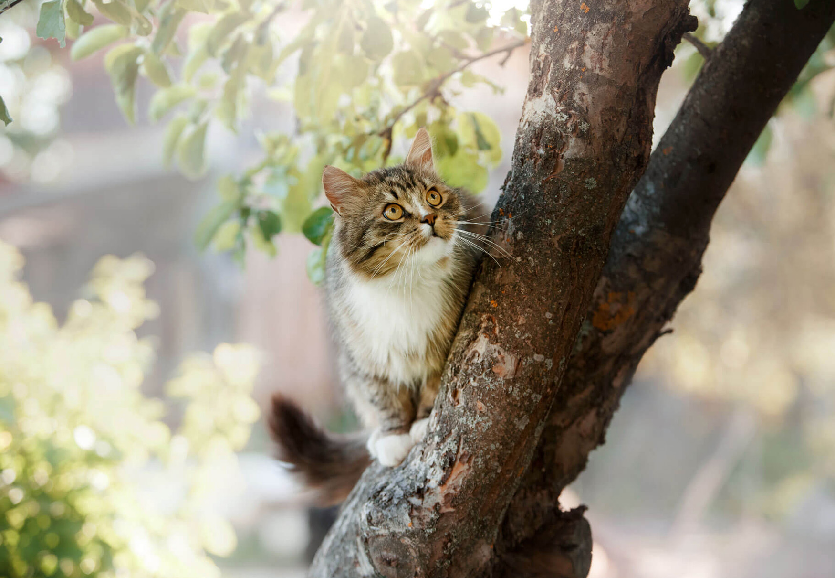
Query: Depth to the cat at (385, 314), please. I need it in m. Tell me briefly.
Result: Its depth is about 0.602 m.
